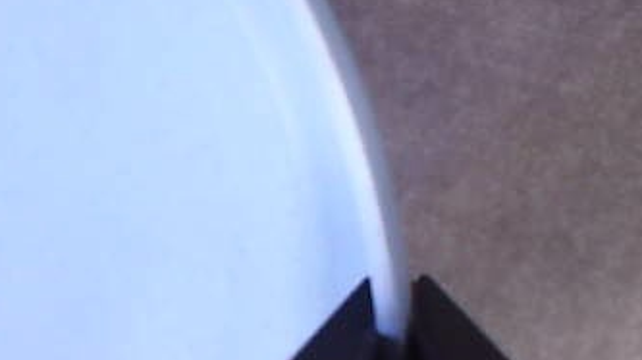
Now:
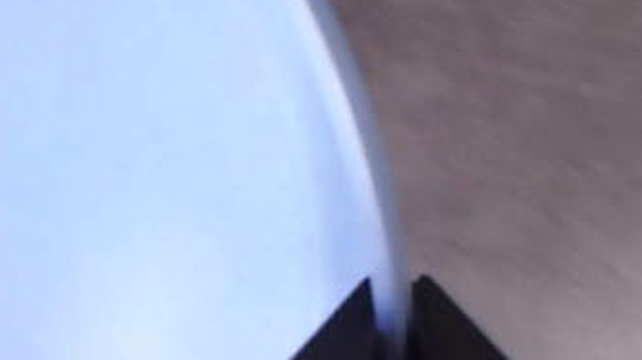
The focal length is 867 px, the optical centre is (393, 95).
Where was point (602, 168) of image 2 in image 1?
[570, 165]
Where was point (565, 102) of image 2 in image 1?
[540, 105]
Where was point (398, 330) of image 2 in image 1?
on the gripper
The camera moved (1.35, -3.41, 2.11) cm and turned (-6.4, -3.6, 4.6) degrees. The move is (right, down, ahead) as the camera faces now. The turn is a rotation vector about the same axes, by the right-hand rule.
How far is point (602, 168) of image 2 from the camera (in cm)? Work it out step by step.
Match in image 1: (570, 165)
Lens distortion: small
With the camera's turn undone = (570, 165) rotated by (6.4, 3.6, -4.6) degrees = (628, 52)
Parallax in y = 52 - 168 = -116 px
Pixels from centre = 52 - 95 = -43 px
Depth = (focal length · move down - pixels from centre · move ahead) / parallax = (867 · (-3.41) - (-43) · 2.11) / (-116) = (-2956.47 - (-90.73)) / (-116) = -2865.74 / (-116) = 24.7 cm
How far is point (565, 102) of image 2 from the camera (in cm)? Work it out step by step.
Match in image 1: (540, 105)
Lens distortion: small
With the camera's turn undone = (540, 105) rotated by (6.4, 3.6, -4.6) degrees = (594, -7)
Parallax in y = -7 - 102 = -109 px
Pixels from centre = -7 - 95 = -102 px
Depth = (focal length · move down - pixels from centre · move ahead) / parallax = (867 · (-3.41) - (-102) · 2.11) / (-109) = (-2956.47 - (-215.22)) / (-109) = -2741.25 / (-109) = 25.1 cm
